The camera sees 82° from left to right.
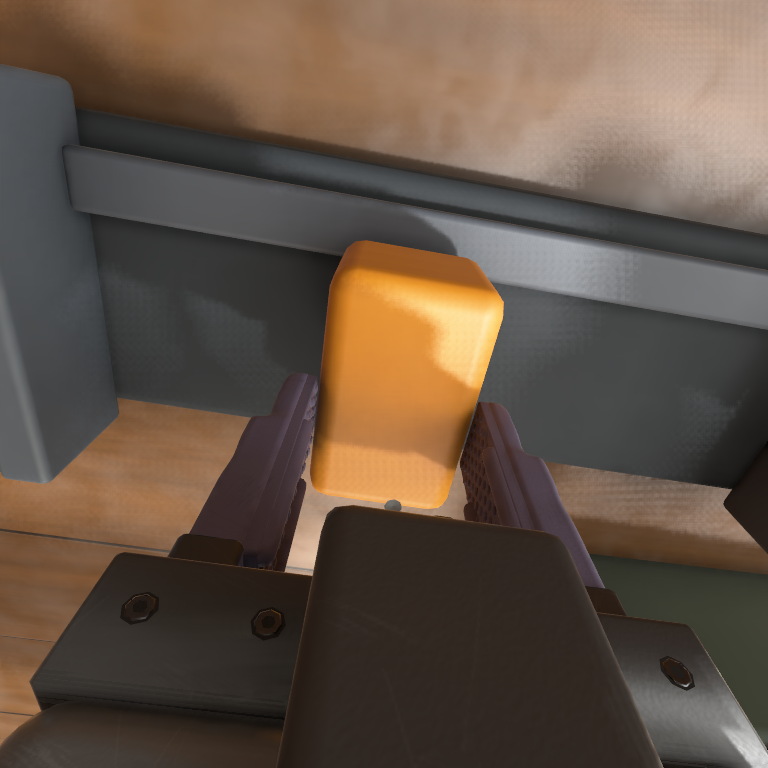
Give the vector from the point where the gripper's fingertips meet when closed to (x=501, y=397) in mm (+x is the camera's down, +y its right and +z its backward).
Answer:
(-6, 60, -76)

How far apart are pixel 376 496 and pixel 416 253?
0.299ft

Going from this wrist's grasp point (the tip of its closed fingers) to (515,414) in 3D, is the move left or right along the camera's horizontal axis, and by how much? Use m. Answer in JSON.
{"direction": "right", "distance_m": 0.069}

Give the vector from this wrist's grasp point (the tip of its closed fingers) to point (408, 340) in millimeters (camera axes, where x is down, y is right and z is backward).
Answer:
(-27, 4, 24)

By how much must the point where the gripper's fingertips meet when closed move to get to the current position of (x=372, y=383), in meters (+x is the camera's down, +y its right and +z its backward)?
(-0.014, -0.007, 0.016)

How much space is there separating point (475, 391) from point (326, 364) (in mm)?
50

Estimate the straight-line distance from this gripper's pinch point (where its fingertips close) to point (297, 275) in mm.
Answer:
91

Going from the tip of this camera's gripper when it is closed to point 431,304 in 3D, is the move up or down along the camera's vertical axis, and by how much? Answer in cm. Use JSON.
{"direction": "up", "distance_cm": 3.7}

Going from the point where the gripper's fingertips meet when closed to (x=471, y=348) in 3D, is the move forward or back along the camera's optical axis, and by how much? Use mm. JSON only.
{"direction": "back", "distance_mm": 23}

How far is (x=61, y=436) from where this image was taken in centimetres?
19.8

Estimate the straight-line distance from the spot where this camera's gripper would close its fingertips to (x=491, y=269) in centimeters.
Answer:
8.2

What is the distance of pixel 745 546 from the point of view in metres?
0.32

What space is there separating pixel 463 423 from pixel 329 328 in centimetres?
5.5

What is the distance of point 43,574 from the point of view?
0.35m

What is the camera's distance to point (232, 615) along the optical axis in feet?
0.20

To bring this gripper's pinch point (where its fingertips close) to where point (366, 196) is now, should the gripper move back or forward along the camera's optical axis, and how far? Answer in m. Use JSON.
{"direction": "forward", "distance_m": 0.031}

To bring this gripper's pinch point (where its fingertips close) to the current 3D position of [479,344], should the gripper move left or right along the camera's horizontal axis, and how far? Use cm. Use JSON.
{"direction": "right", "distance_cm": 2.6}

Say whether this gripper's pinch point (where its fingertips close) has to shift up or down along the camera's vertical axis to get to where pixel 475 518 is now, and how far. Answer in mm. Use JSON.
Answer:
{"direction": "down", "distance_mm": 28}

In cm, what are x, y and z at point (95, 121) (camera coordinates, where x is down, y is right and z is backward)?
(-10.7, -11.8, -17.9)

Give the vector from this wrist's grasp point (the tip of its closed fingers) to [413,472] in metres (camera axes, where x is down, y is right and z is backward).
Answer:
(0.019, 0.008, -0.001)
